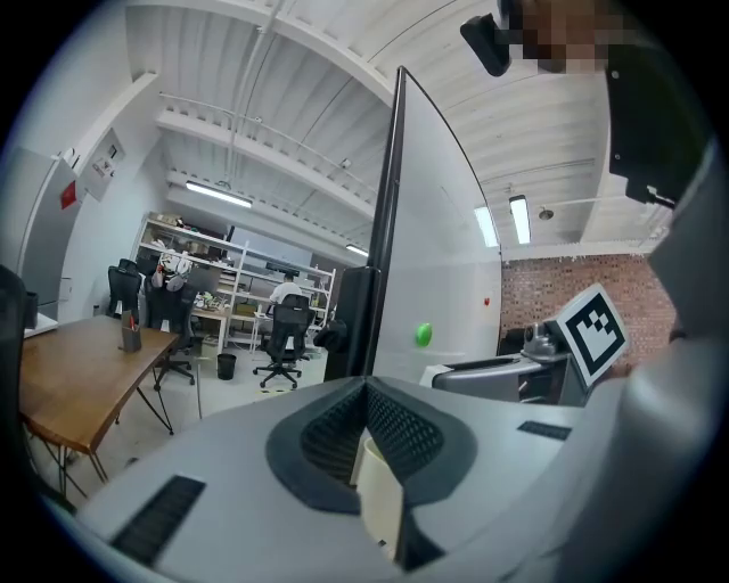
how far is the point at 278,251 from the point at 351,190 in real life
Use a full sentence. The point at 351,190 and the point at 278,251 sit about 358 cm from each other.
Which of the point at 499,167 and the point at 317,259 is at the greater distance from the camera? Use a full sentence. Of the point at 499,167 and the point at 317,259, the camera is farther from the point at 317,259.
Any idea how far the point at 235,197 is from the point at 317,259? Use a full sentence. A straight line from the point at 235,197 to the point at 317,259 would be 333 cm long.
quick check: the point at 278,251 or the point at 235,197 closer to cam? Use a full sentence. From the camera's viewpoint, the closer of the point at 278,251 and the point at 235,197 is the point at 235,197.
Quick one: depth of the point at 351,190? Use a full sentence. The distance from the camera to the point at 351,190 comes out to 284 cm.
